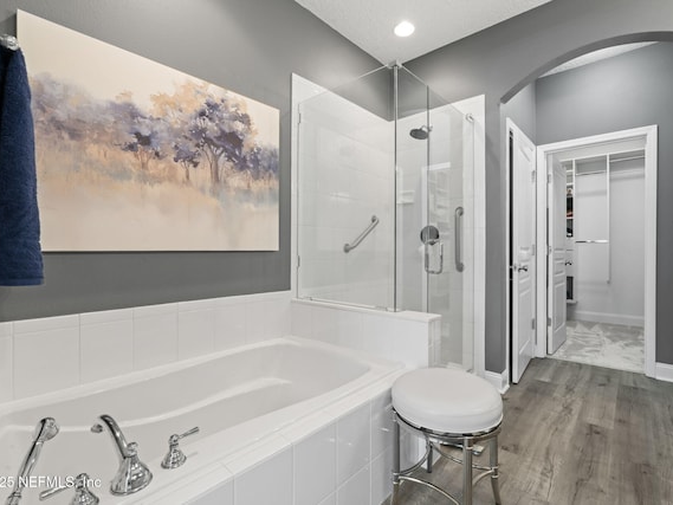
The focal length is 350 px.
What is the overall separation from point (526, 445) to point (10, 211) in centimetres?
253

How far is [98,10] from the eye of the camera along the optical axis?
1.54 meters

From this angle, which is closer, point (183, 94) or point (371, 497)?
point (371, 497)

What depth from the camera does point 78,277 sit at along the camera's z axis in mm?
1516

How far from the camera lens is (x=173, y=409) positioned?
5.51 ft

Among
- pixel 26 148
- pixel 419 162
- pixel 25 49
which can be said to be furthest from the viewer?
pixel 419 162

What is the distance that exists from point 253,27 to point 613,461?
315 cm

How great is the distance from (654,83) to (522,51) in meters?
1.50

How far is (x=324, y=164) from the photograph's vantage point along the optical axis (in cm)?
254

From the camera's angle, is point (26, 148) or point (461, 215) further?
point (461, 215)

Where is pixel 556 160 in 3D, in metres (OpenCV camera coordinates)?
(2.46, -1.03, 3.77)

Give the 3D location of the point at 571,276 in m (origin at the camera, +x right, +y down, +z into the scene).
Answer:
(3.44, 0.34, 4.92)

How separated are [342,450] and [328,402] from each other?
165 millimetres

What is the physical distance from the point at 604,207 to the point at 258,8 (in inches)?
200

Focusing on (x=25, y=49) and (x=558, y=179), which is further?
(x=558, y=179)

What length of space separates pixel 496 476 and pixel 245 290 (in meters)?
1.57

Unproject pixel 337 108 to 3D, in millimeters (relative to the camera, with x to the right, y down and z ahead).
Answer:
(13, -1103, 2643)

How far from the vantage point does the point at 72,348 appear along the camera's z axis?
1.48 m

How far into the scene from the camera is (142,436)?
1.53 m

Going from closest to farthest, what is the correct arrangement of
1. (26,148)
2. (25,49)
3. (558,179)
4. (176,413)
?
(26,148) < (25,49) < (176,413) < (558,179)

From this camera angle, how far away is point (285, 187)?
234cm

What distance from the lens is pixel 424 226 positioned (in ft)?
7.60

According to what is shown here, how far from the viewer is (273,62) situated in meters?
2.26
